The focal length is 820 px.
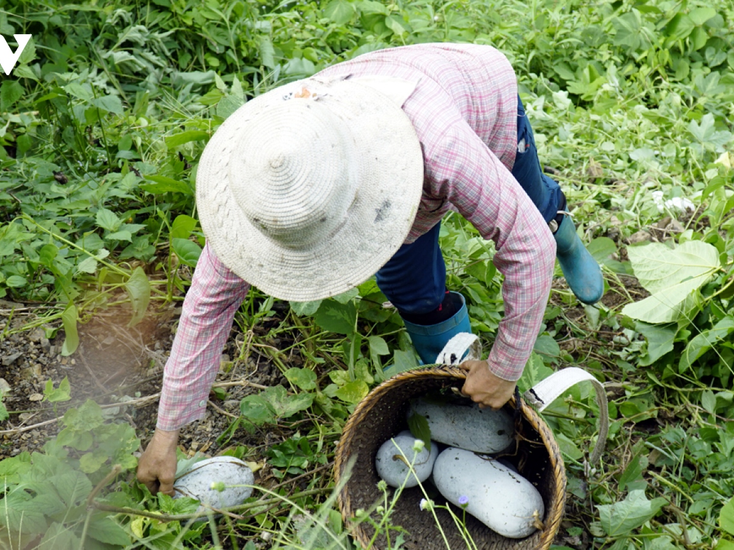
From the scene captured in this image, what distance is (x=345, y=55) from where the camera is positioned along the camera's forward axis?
350cm

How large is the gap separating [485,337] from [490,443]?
47cm

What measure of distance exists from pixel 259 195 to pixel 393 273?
2.54 feet

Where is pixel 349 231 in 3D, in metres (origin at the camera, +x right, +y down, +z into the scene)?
(-0.03, -0.07, 1.37)

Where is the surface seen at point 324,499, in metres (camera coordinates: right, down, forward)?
(-0.10, 0.53, 1.94)

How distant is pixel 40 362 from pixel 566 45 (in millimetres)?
2825

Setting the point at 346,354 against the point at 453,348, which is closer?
the point at 453,348

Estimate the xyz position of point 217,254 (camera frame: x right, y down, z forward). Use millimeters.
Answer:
(-264, -36, 1452)

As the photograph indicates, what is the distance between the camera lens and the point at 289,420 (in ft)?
6.89

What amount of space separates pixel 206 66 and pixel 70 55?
1.79 feet

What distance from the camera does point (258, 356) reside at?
224 centimetres

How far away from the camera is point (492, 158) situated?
1.53 metres

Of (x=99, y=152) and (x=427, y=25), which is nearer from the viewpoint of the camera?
(x=99, y=152)

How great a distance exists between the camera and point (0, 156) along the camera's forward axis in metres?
2.58

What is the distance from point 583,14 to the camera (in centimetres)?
411

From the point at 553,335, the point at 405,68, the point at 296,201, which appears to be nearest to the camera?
the point at 296,201

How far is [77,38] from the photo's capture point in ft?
10.1

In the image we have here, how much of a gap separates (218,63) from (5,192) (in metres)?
1.11

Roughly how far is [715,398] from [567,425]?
16.8 inches

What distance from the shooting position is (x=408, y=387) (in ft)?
6.50

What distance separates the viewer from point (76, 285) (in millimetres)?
2239

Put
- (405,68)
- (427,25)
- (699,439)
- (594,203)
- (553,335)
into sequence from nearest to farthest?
(405,68), (699,439), (553,335), (594,203), (427,25)

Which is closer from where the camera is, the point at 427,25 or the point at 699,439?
the point at 699,439
